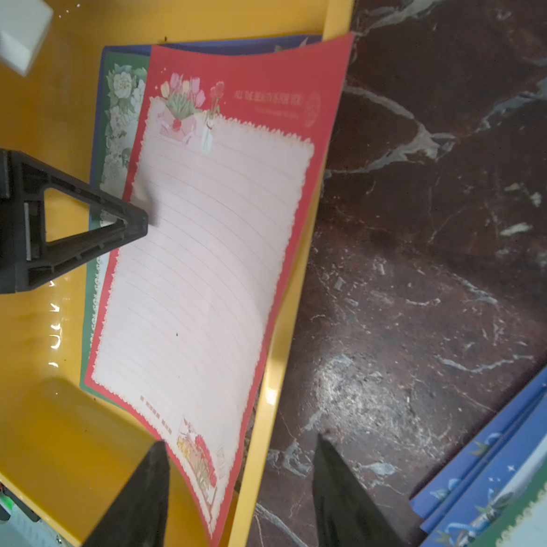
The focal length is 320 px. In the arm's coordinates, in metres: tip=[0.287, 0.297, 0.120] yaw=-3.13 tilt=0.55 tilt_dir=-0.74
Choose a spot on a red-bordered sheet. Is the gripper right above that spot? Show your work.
Red-bordered sheet: at (226, 157)
Spot straight below the gripper: (278, 403)
Error right in the picture ≈ -0.046 m
Error up in the picture ≈ 0.105 m
Picture right, in the arm's axes = (cos(yaw), sin(yaw)) = (cos(-3.13), sin(-3.13)) = (-1.000, -0.012)
Picture up, in the arm's axes = (-sin(yaw), cos(yaw)) = (0.012, -1.000)
Move = error right × picture right + error up × picture up = -0.046 × (-1.000, -0.012) + 0.105 × (0.012, -1.000) = (0.047, -0.104) m
Target = tip + move = (0.287, 0.297) + (0.047, -0.104) = (0.334, 0.193) m
Distance to move = √(0.047² + (-0.104)²) = 0.114 m
Lined up (within 0.02 m)? 0.114 ≥ 0.02, so no
